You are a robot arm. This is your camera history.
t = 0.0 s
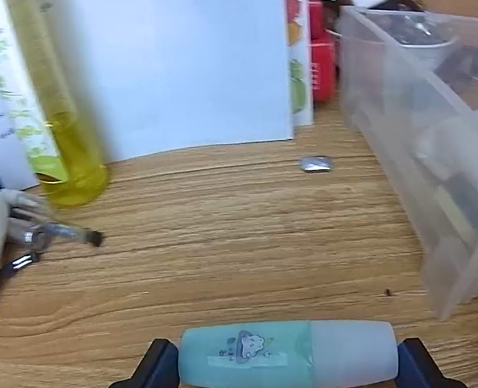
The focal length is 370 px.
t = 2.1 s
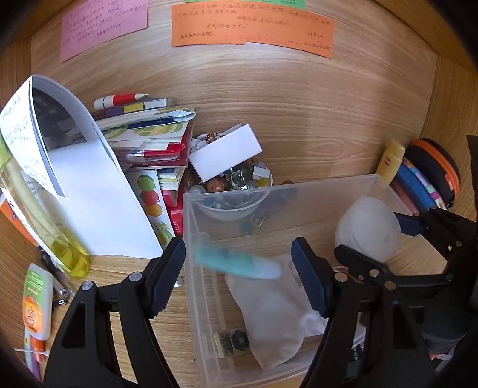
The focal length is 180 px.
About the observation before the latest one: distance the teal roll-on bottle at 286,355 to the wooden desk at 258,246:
7.7 cm.
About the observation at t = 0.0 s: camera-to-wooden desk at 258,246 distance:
17.1 cm.
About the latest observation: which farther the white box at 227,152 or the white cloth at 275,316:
The white box.
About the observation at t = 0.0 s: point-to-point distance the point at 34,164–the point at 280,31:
15.5 cm.
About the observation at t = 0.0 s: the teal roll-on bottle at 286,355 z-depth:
9.7 cm.
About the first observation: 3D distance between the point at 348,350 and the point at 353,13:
17.3 cm.
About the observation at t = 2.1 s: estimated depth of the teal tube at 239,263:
16.6 cm.
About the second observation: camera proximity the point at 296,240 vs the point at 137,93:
The point at 296,240.
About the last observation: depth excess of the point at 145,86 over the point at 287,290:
6.1 cm.
